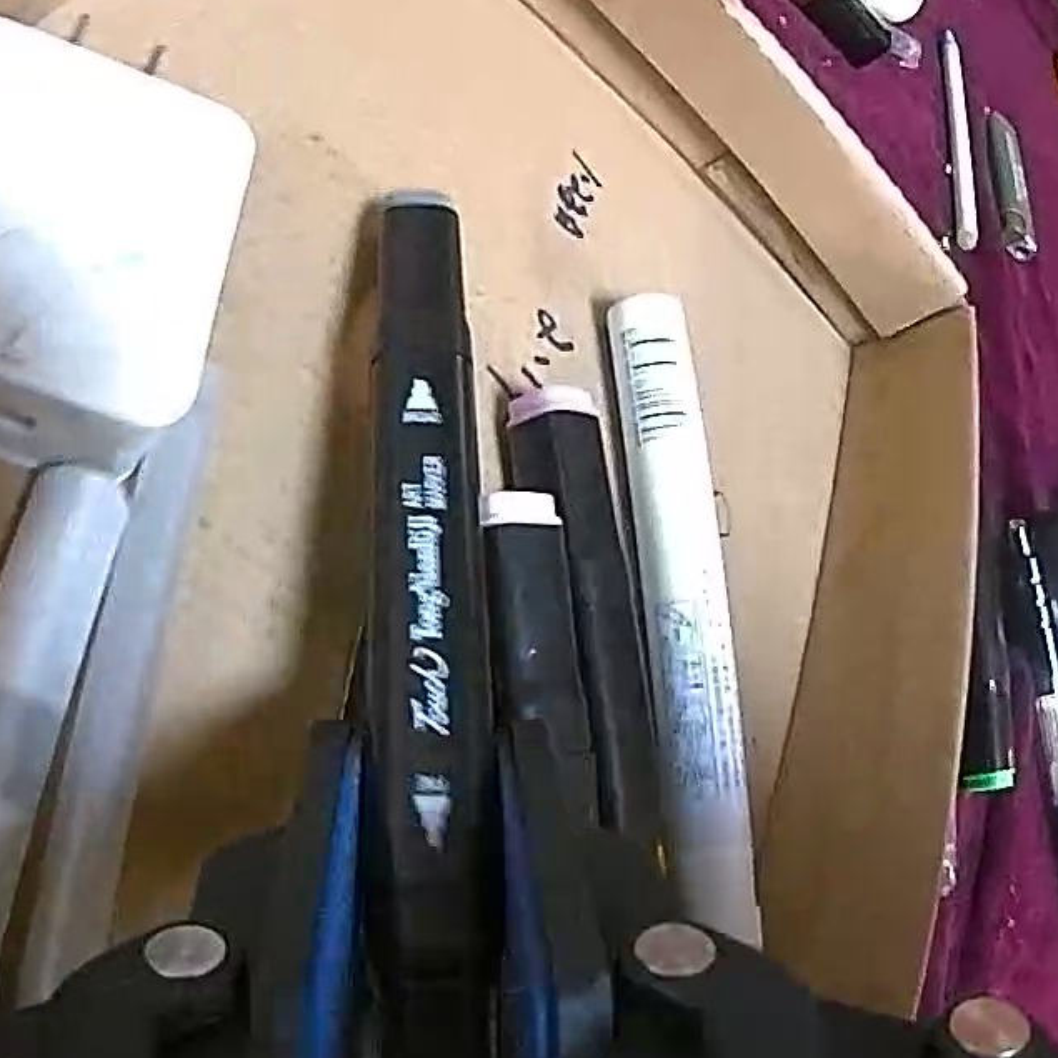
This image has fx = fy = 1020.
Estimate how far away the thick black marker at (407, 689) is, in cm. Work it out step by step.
True span ~ 1.5 cm
Endpoints: (364, 690), (489, 688)
Span in pixels = sqrt((489 - 364)**2 + (690 - 688)**2) = 125 px
Depth = focal length * true span / span in pixels = 1020 * 1.5 / 125 = 12.2 cm
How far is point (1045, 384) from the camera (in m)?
0.35
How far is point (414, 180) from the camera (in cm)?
18.2
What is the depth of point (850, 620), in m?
0.21
